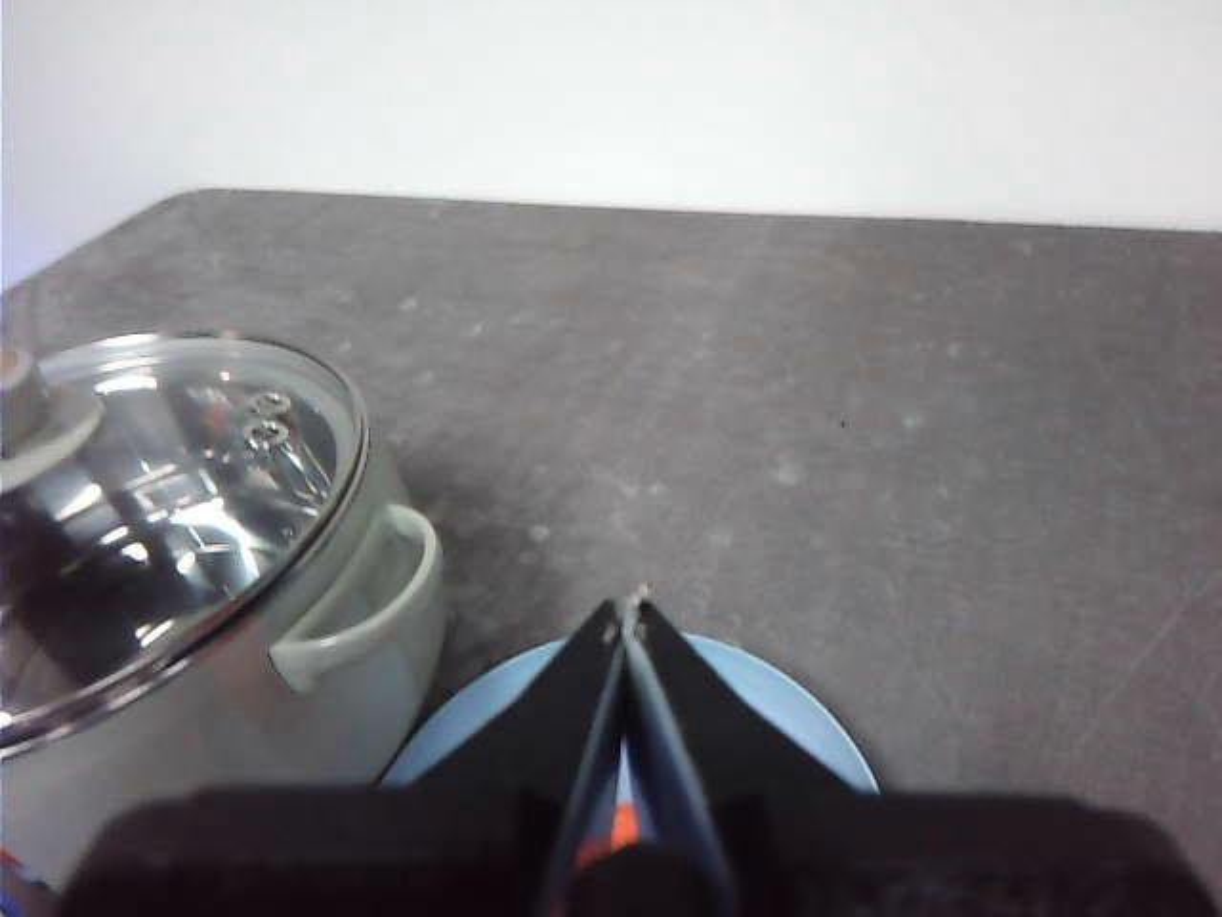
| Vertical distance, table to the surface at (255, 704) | 0.106 m |
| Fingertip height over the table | 0.230 m |
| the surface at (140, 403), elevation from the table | 0.120 m |
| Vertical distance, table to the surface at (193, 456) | 0.091 m |
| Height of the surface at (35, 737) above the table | 0.139 m |
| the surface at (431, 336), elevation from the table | 0.000 m |
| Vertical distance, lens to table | 0.335 m |
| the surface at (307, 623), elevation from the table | 0.118 m |
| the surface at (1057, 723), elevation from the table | 0.000 m |
